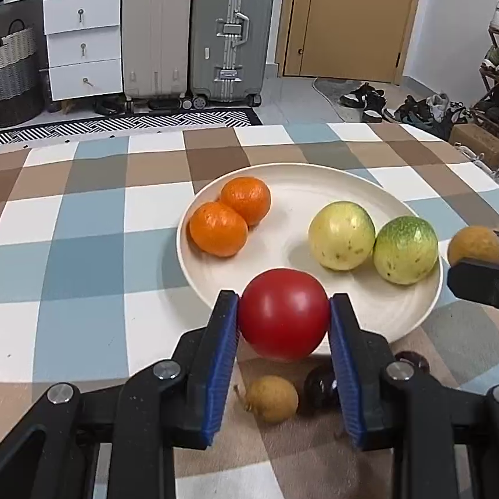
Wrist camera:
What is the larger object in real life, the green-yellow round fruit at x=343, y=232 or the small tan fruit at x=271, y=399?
green-yellow round fruit
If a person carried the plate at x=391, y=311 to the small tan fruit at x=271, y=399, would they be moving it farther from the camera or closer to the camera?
closer
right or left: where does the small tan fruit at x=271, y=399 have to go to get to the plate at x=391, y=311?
right
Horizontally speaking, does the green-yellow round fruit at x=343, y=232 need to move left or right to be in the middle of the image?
left
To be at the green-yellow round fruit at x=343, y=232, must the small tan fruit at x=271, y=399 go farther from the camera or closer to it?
farther
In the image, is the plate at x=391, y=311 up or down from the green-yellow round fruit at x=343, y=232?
down
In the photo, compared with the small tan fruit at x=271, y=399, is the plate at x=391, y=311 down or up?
up
